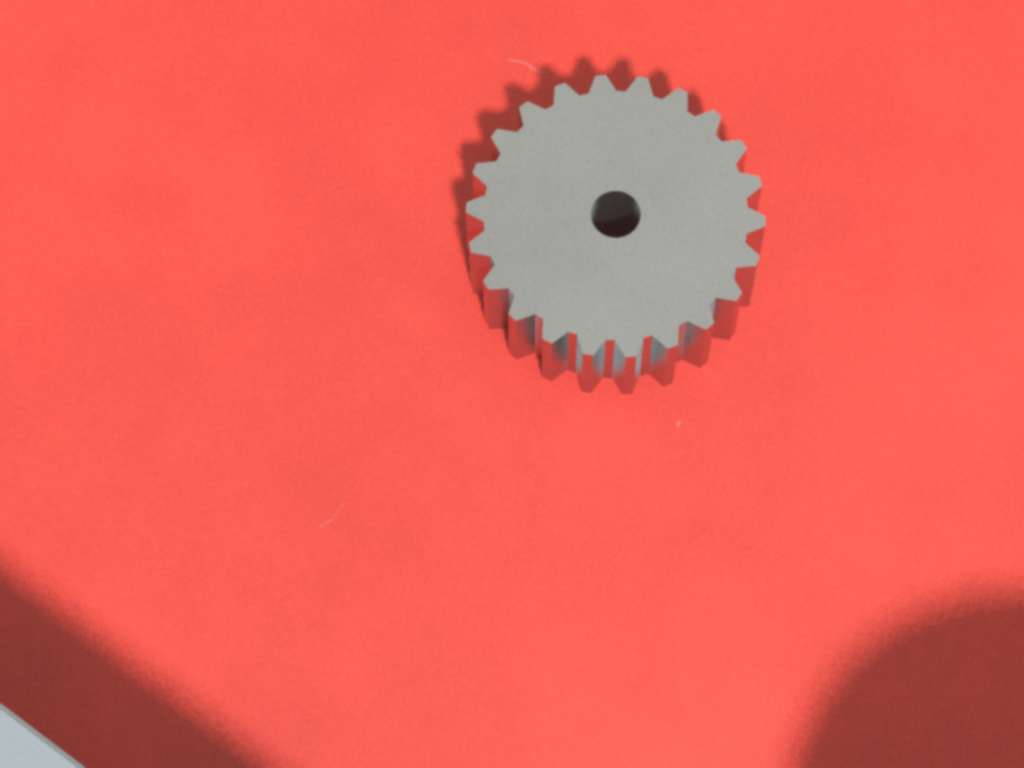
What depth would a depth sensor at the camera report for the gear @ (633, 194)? About 646 mm from the camera.
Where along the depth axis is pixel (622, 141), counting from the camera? 649 mm or so.
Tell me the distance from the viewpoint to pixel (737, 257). Somewhere near 643 mm.
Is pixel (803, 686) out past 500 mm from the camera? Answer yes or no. yes
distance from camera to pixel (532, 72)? The camera is 677 mm from pixel (532, 72).
